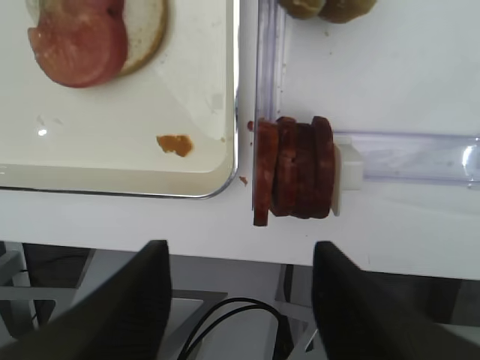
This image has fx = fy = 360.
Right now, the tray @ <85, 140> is 0.19 m from the gripper tips.
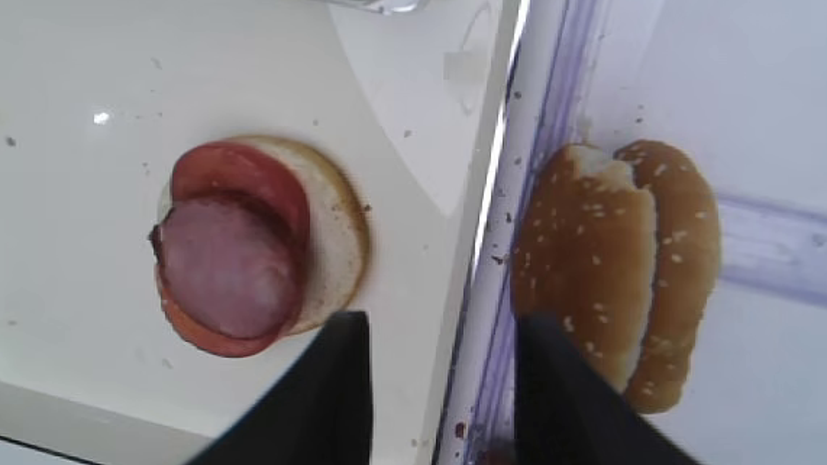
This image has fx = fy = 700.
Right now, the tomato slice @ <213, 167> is 0.17 m from the gripper tips.
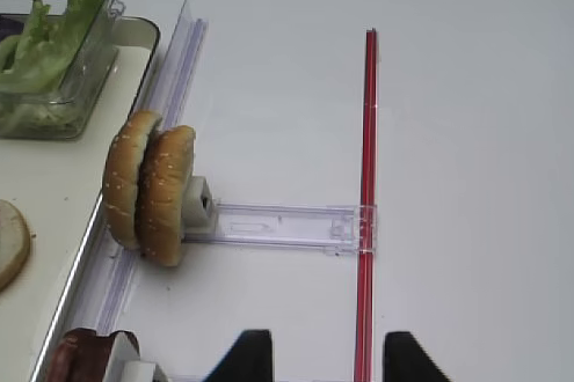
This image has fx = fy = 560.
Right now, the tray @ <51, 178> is 0.38 m from the gripper tips.
